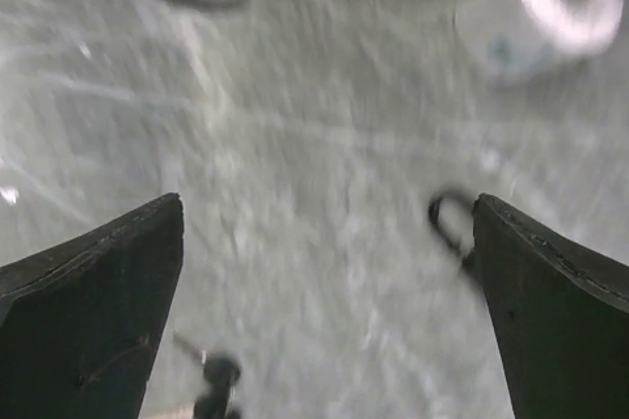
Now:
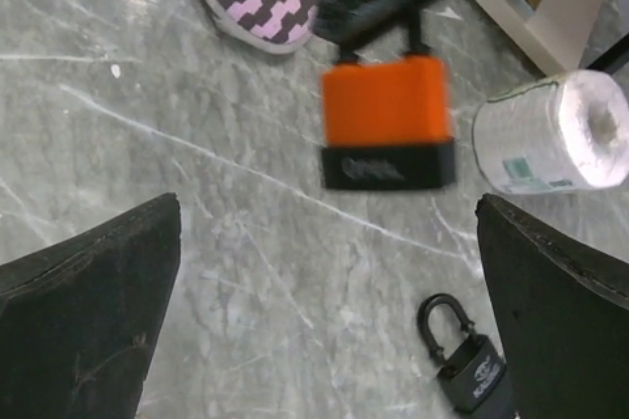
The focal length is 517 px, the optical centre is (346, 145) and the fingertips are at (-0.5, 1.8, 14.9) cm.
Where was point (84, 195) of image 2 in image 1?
[83, 163]
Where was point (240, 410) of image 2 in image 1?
[266, 321]
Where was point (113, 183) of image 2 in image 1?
[106, 148]
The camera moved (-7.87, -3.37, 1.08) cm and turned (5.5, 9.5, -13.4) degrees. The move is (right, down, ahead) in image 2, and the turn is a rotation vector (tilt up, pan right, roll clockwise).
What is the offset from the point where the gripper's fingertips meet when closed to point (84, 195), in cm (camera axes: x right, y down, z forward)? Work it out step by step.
In image 1: (83, 163)
Lens distortion: small
Corrected for the turn = (83, 163) rotated by (-5.5, -9.5, 13.4) degrees = (-39, 138)
Shift in x = -39 - 84 = -123 px
Pixels from centre = -39 - 346 = -385 px
Depth = (focal length × move right - pixels from centre × move ahead) / shift = (517 × (-7.87) - (-385) × 1.08) / (-123) = (-4068.79 - (-415.8)) / (-123) = -3652.99 / (-123) = 29.7 cm
Right of the camera ≈ -15.2 cm
Down from the camera ≈ 2.9 cm
Offset = (right, down, depth) - fingertips = (-15.2, 2.9, 29.7) - (-0.5, 1.8, 14.9) = (-14.7, 1.1, 14.8) cm
Between the fingers? no
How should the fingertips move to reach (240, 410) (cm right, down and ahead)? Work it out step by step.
In image 1: (266, 321)
Lens distortion: small
Corrected for the turn = (266, 321) rotated by (-5.5, -9.5, 13.4) degrees = (122, 352)
Shift in x = 122 - 240 = -118 px
Pixels from centre = 122 - 346 = -224 px
Depth = (focal length × move right - pixels from centre × move ahead) / shift = (517 × (-7.87) - (-224) × 1.08) / (-118) = (-4068.79 - (-241.92)) / (-118) = -3826.87 / (-118) = 32.4 cm
Right of the camera ≈ -6.7 cm
Down from the camera ≈ 16.8 cm
Offset = (right, down, depth) - fingertips = (-6.7, 16.8, 32.4) - (-0.5, 1.8, 14.9) = (-6.2, 15.0, 17.5) cm
Between the fingers? no
